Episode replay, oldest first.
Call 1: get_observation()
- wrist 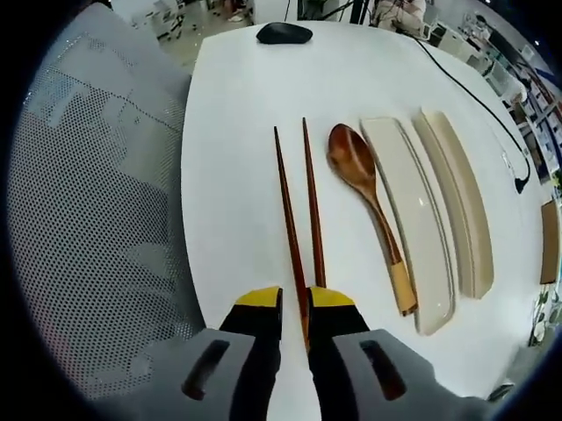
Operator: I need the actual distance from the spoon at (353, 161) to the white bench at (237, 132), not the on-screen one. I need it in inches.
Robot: 4.7 inches.
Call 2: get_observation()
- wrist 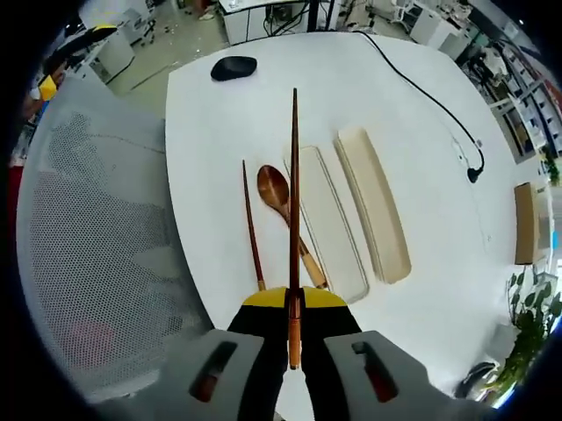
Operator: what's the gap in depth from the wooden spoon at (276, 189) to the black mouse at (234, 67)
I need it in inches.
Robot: 1.8 inches.
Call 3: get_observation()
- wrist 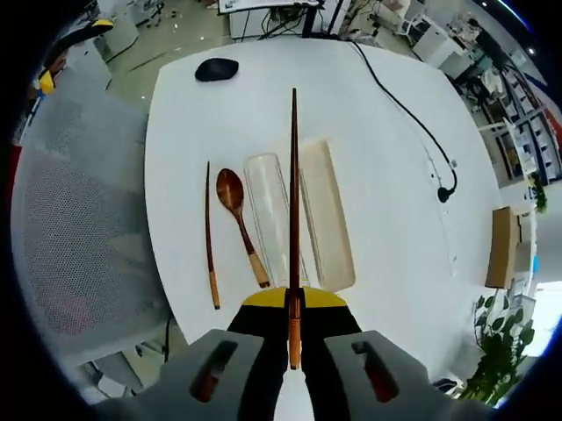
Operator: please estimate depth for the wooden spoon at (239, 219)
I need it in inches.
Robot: 10.5 inches.
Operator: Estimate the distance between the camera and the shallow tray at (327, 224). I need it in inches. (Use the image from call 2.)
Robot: 10.0 inches.
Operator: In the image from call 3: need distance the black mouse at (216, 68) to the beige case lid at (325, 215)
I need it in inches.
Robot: 14.8 inches.
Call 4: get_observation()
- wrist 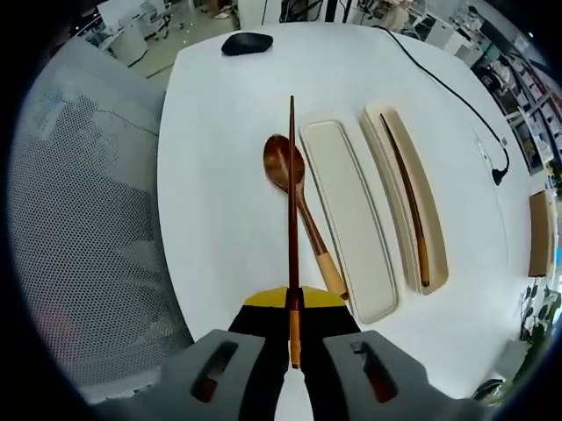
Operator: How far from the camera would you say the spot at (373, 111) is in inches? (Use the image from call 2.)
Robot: 11.9 inches.
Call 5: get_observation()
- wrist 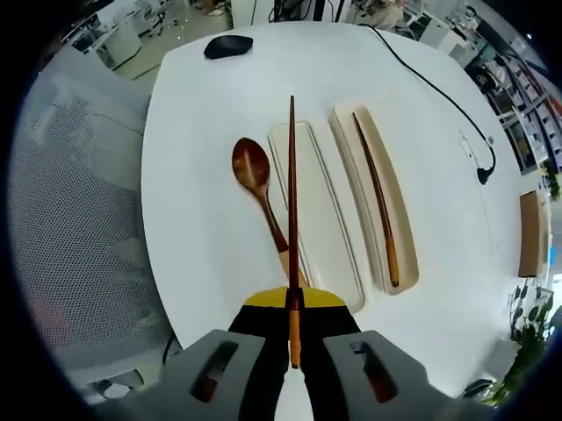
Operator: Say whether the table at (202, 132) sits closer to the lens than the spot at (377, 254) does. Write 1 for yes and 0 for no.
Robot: 0
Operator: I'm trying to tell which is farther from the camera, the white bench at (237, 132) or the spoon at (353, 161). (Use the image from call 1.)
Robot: The white bench.
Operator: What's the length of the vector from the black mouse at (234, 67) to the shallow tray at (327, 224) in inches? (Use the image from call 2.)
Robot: 13.8 inches.
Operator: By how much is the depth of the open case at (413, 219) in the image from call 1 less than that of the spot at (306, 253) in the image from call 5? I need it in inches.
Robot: 1.7 inches.
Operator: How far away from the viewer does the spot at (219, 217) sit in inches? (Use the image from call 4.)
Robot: 7.3 inches.
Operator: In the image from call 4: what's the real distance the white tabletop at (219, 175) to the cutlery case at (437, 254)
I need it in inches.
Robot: 10.7 inches.
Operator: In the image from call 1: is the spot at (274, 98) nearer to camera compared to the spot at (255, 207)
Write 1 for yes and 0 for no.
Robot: 0
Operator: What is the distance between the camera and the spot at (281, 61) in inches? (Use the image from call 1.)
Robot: 8.6 inches.
